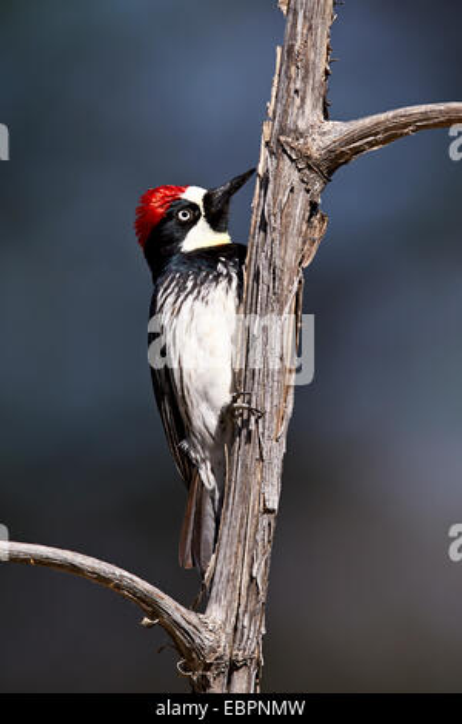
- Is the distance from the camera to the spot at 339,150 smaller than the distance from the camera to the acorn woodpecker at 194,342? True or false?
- True
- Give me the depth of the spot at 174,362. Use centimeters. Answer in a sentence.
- From the lens, the spot at 174,362 is about 63.6cm away.
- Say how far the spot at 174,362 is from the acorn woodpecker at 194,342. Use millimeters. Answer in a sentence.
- The segment joining the spot at 174,362 and the acorn woodpecker at 194,342 has a length of 22mm.
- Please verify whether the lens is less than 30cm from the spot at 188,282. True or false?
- False
